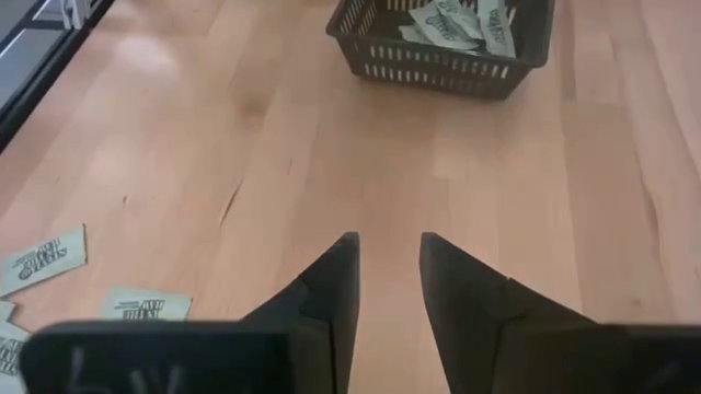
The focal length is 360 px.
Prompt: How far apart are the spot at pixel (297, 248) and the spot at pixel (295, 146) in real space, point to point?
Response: Approximately 8.7cm

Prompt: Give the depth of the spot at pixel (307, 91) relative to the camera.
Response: Approximately 31.4cm

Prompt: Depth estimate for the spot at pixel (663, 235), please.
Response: Approximately 22.7cm

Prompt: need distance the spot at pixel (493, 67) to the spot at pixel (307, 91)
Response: Approximately 15.3cm

